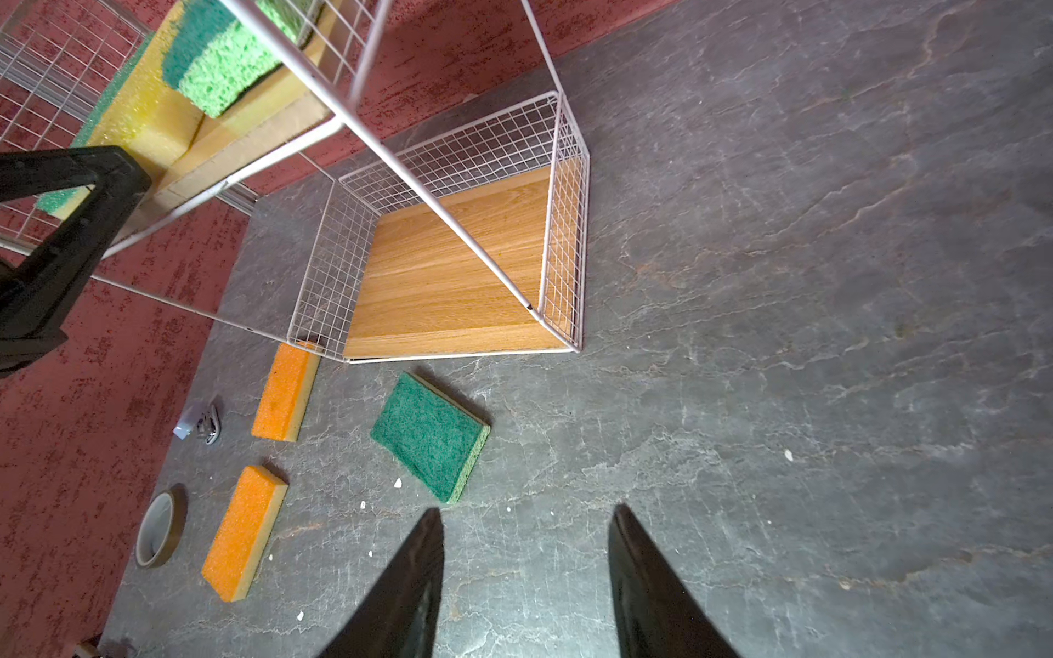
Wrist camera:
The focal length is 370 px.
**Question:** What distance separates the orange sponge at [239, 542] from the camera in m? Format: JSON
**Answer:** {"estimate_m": 0.416}

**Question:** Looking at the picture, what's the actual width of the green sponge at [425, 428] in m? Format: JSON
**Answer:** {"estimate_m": 0.071}

